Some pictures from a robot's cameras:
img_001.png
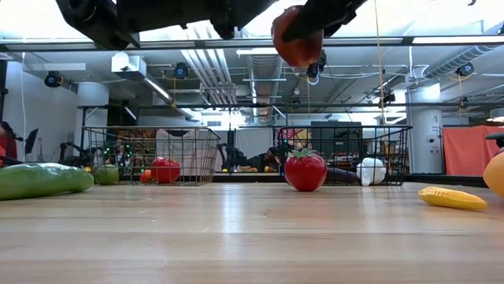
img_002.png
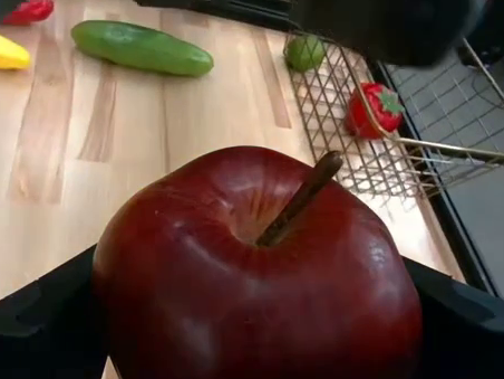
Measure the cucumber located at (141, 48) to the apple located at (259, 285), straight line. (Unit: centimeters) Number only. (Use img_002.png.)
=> 40
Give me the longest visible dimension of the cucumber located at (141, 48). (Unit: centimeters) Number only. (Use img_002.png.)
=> 17
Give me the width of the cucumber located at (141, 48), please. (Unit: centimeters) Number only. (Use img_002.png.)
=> 5
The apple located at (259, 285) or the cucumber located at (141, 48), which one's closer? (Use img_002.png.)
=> apple
